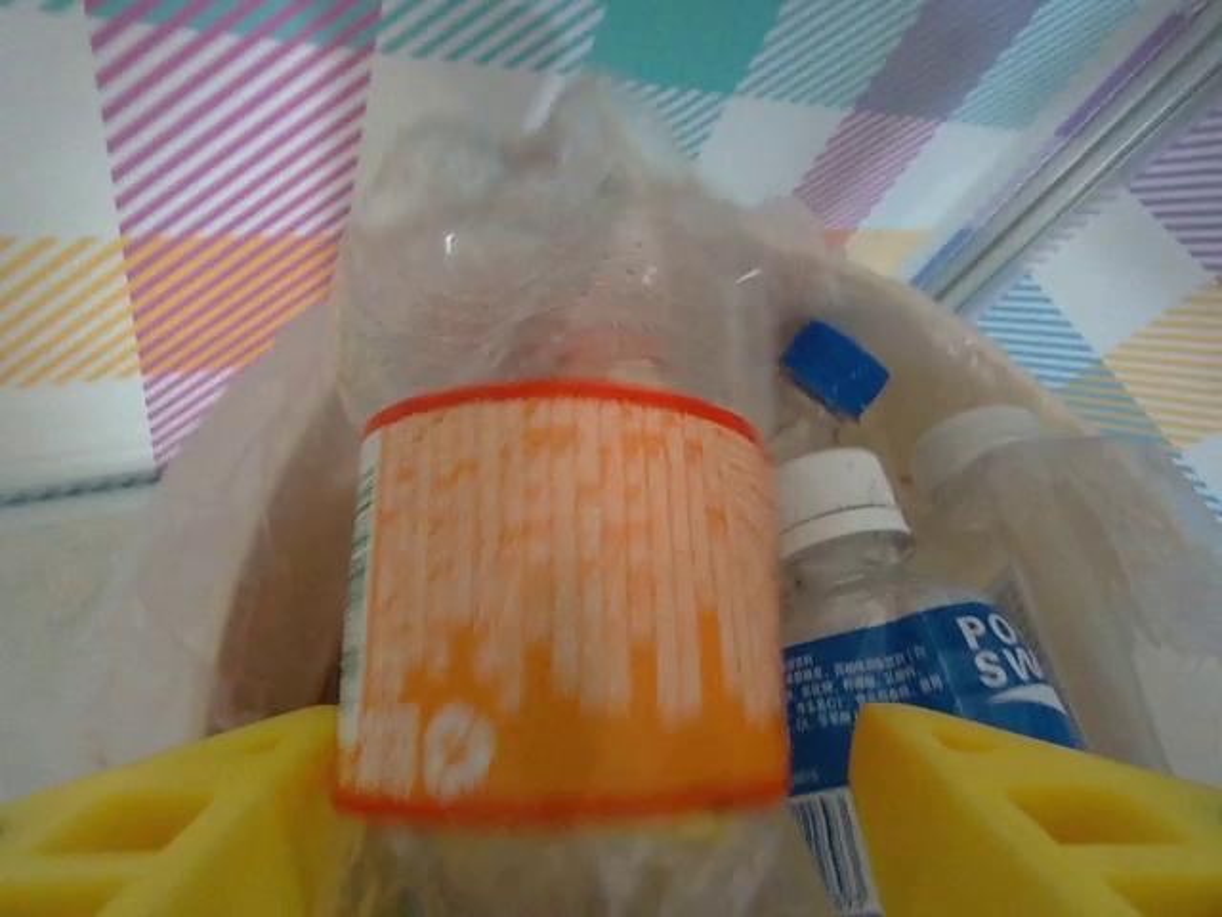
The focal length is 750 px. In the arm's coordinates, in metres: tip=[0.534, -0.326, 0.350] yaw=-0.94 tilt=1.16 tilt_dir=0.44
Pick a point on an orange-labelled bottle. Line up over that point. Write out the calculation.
Orange-labelled bottle: at (564, 633)
Where the gripper would land: (543, 790)
Offset right in the image: about -0.015 m (as if seen from straight overhead; perspective puts the point's pixel right of the landing spot)
Offset up in the image: about 0.001 m
Image right, in the arm's axes = (cos(yaw), sin(yaw)) = (cos(-0.94), sin(-0.94)) = (0.590, -0.808)
Image up, in the arm's axes = (-sin(yaw), cos(yaw)) = (0.808, 0.590)
Move = offset right * image right + offset up * image up = -0.015 * (0.590, -0.808) + 0.001 * (0.808, 0.590) = (-0.008, 0.013) m
New position = tip + move = (0.534, -0.326) + (-0.008, 0.013) = (0.526, -0.313) m
Length of the move = sqrt((-0.008)^2 + 0.013^2) = 0.015 m
Lined up before moving (within 0.02 m)? 0.015 < 0.02, so yes
